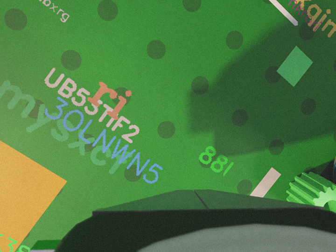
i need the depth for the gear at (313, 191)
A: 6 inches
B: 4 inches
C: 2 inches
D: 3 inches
A

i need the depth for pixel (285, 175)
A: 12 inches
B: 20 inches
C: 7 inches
C

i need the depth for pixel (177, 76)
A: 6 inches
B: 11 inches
A

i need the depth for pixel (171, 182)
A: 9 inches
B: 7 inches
B

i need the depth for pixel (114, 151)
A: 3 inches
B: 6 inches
B

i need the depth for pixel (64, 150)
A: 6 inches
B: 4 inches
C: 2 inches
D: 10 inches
A

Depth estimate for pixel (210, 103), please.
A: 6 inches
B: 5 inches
A

